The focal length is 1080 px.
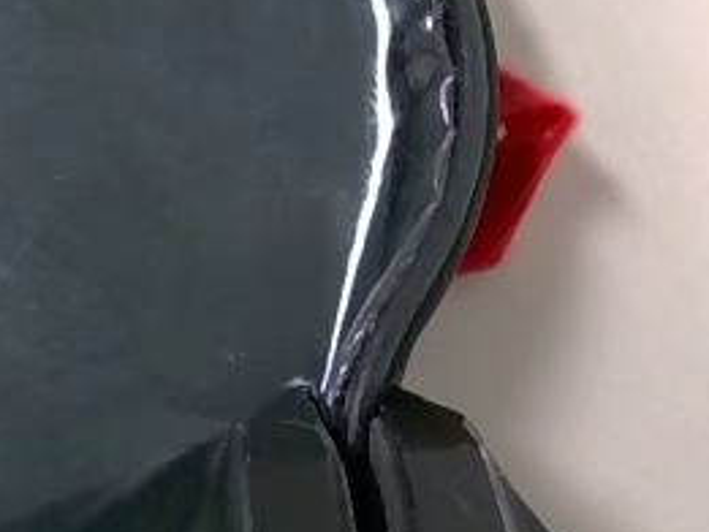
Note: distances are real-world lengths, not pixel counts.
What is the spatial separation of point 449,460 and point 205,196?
0.041 metres

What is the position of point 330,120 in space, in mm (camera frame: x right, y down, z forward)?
(-3, -14, 107)

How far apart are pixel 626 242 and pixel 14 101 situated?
0.236 ft

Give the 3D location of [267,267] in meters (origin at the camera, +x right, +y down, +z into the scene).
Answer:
(-0.009, 0.000, 0.104)

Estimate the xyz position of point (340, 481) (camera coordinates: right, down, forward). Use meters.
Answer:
(-0.001, 0.016, 0.079)

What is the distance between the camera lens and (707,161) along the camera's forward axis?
0.443ft

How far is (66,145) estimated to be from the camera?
0.107 metres

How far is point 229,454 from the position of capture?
8.1 cm

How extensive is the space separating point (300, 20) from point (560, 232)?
4.2cm

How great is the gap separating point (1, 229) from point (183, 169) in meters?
0.019

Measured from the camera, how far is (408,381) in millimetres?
125

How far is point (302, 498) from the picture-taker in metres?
0.076

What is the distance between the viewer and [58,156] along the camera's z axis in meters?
0.107

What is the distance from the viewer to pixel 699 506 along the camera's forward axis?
127 mm

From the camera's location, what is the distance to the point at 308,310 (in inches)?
4.06

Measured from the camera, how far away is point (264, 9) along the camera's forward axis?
11.0 centimetres
